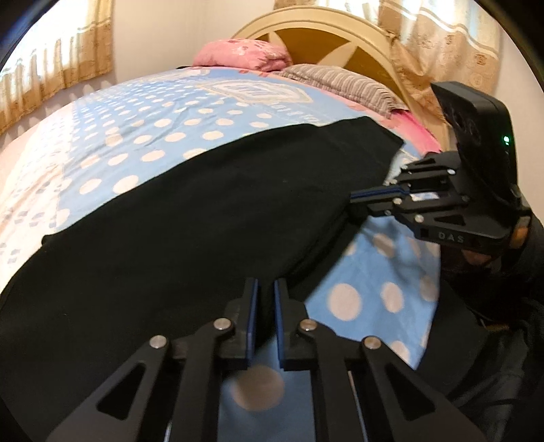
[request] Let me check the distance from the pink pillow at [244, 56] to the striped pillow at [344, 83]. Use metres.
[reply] 0.566 metres
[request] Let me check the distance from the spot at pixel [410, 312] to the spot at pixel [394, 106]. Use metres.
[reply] 0.949 metres
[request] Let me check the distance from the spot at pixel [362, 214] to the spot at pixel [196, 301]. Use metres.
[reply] 0.167 metres
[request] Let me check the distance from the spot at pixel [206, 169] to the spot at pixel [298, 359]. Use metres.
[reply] 0.173 metres
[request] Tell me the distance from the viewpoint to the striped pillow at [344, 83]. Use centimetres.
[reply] 66.8 centimetres
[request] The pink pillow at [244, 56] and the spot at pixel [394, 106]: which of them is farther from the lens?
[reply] The pink pillow at [244, 56]
